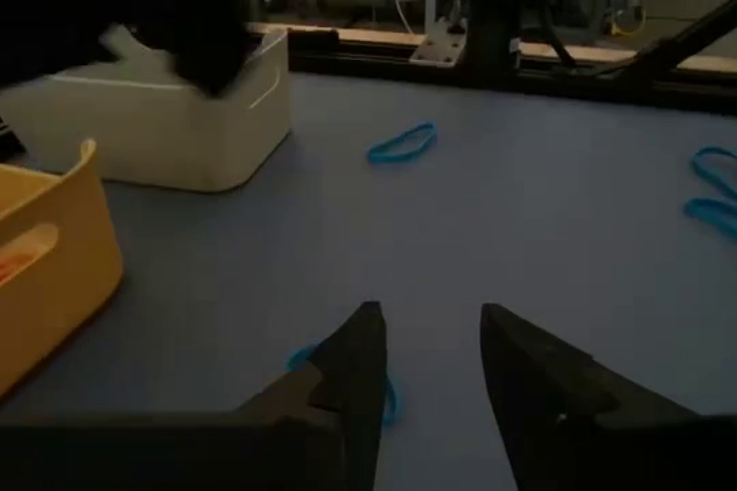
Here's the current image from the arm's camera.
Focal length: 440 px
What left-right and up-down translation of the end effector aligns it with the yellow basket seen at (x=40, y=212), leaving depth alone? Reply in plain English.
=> Shift 163 mm to the left and 7 mm up.
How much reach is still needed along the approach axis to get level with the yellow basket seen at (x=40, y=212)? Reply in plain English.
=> It's 84 mm.
